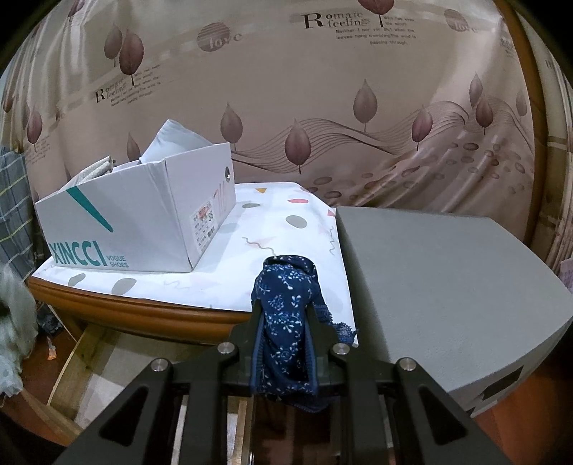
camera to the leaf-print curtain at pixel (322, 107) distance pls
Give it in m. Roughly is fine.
0.38m

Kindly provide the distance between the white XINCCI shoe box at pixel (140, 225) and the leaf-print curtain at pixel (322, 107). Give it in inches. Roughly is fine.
16in

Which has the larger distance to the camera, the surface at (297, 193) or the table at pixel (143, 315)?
the surface at (297, 193)

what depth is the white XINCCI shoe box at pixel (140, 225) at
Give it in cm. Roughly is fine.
18cm

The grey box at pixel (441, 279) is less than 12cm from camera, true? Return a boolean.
false

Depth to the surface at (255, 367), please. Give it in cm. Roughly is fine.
7cm

